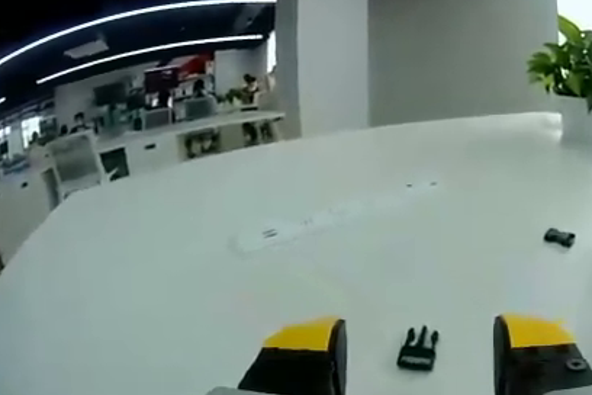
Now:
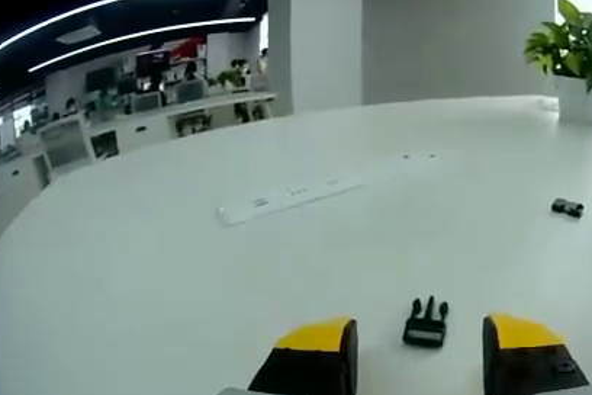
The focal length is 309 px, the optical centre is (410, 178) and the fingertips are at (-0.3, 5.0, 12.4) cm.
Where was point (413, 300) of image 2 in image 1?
[408, 329]
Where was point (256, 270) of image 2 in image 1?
[266, 299]
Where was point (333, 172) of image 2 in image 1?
[338, 200]
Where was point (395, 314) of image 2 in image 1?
[391, 342]
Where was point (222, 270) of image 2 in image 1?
[234, 298]
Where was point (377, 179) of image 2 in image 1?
[381, 208]
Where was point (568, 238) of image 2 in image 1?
[560, 267]
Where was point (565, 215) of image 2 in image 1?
[556, 245]
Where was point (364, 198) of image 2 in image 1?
[368, 228]
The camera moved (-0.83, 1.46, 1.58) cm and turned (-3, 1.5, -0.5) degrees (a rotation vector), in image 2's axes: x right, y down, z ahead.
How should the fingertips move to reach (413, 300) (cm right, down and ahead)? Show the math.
In image 1: (408, 329)
Lens distortion: noticeable, but triangulation still works here
Without the rotation = (408, 329) rotated by (3, -1.5, 0.5) degrees = (399, 309)
Parallax in x = 399 − 413 = -14 px
Pixels from centre = 399 − 410 = -11 px
Depth = (focal length × move right − pixels from centre × move ahead) / parallax = (309 × (-0.83) − (-11) × 1.58) / (-14) = (-256.47 − (-17.38)) / (-14) = -239.09 / (-14) = 17.1 cm
Right of the camera ≈ 0.2 cm
Down from the camera ≈ 7.1 cm
Offset = (right, down, depth) − fingertips = (0.2, 7.1, 17.1) − (-0.3, 5.0, 12.4) = (0.5, 2.1, 4.7) cm
Between the fingers? no
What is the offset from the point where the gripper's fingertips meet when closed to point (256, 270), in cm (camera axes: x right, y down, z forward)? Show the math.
In image 1: (266, 299)
Lens distortion: too large to triangulate
Depth by eye ≈ 18.1 cm
Right of the camera ≈ -10.3 cm
Down from the camera ≈ 6.1 cm
Offset = (right, down, depth) − fingertips = (-10.3, 6.1, 18.1) − (-0.3, 5.0, 12.4) = (-10.0, 1.1, 5.7) cm
Between the fingers? no
